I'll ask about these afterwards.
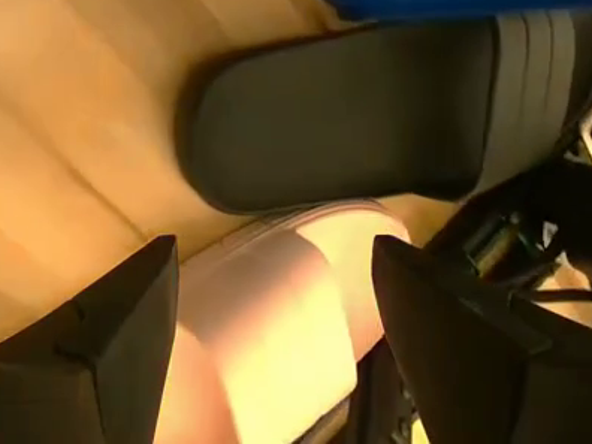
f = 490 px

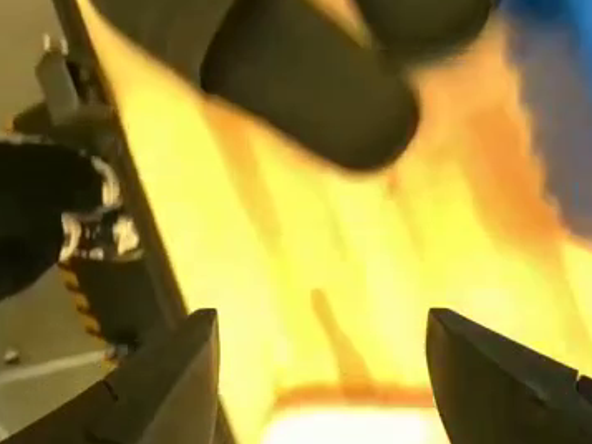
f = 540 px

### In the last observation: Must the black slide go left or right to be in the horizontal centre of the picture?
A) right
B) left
A

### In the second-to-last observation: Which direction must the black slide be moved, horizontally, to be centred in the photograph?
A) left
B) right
A

